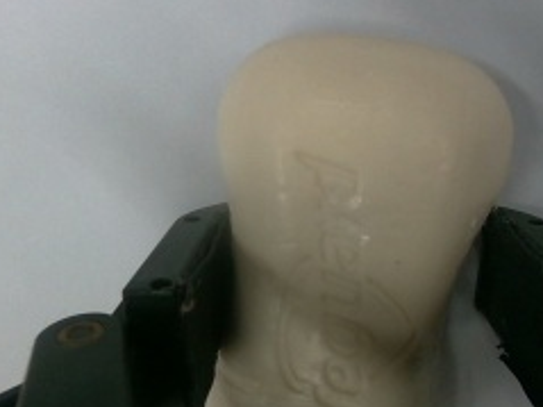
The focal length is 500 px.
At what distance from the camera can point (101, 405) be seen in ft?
0.172

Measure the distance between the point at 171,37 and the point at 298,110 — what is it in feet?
0.169

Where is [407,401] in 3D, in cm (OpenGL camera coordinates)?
(2.0, -2.9, -7.0)

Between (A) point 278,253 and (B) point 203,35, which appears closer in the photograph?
(A) point 278,253

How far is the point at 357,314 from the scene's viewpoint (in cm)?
6.9

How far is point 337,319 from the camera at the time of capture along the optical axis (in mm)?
69

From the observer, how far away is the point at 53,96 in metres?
0.114

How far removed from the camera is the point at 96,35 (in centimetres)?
11.0

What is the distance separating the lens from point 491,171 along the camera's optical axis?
0.238 ft

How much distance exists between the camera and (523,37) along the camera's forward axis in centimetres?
9.8

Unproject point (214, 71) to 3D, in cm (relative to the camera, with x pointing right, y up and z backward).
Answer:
(-1.2, 2.8, -10.8)

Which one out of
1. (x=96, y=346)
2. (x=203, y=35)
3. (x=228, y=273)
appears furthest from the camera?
(x=203, y=35)

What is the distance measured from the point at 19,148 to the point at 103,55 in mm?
29

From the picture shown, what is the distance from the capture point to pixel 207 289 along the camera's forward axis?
0.245 feet

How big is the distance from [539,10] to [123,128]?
9.1cm

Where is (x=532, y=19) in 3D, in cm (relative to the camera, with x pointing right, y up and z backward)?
(5.3, 3.7, -9.7)

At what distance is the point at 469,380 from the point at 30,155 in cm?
11.3

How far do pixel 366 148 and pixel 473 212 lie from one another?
20 mm

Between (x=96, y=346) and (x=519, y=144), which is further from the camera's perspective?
(x=519, y=144)

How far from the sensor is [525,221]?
0.083 metres

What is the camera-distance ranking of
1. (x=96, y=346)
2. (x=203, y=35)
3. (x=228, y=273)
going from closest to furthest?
(x=96, y=346), (x=228, y=273), (x=203, y=35)

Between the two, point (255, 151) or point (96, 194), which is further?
point (96, 194)

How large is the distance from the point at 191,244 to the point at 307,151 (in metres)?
0.024
